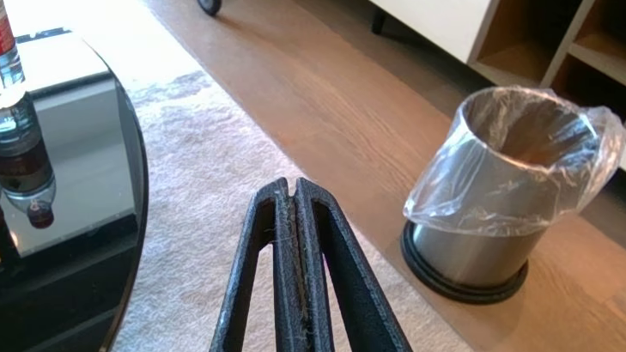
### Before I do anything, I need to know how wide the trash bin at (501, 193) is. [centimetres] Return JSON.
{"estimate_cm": 18.6}

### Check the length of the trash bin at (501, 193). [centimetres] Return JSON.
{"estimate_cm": 37.0}

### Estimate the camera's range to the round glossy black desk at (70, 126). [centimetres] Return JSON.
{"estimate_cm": 55.1}

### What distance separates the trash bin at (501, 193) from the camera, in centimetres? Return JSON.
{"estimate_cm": 77.9}

